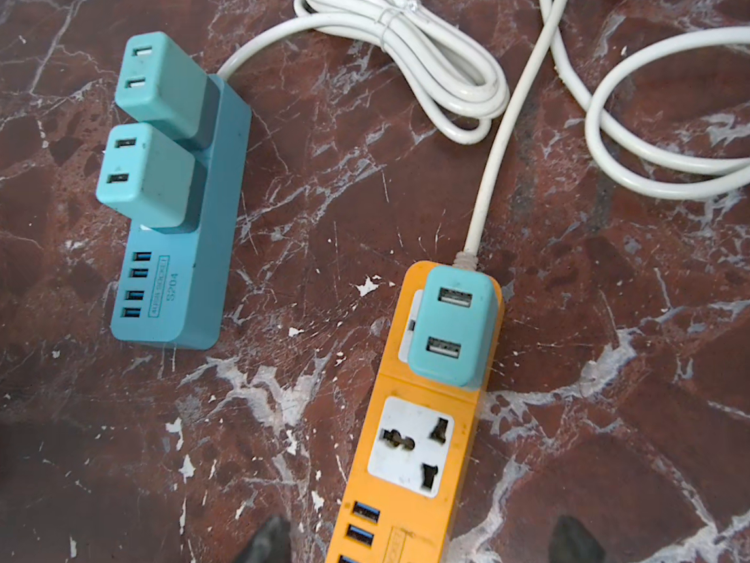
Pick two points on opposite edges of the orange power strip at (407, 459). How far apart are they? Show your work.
Actual size ≈ 5.0 cm
Edge pixels: (358, 446), (463, 474)
Apparent size = √((463 - 358)² + (474 - 446)²) = 109 px
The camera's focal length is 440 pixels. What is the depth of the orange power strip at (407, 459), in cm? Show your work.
Depth = focal length · actual size / apparent size = 440 · 5.0 / 109 = 20.2 cm
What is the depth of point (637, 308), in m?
0.224
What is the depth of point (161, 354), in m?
0.278
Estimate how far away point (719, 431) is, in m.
0.204
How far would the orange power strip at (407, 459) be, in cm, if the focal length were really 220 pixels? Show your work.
Depth = focal length · actual size / apparent size = 220 · 5.0 / 109 = 10.1 cm
